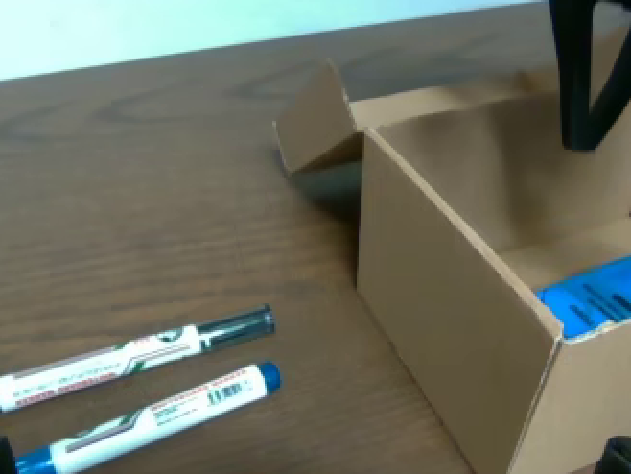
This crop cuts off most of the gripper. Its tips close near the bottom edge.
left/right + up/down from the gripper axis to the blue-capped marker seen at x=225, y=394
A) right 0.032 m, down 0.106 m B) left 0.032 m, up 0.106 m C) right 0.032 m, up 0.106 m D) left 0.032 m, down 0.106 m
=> D)
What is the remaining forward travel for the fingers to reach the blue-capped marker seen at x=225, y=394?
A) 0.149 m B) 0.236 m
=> A)
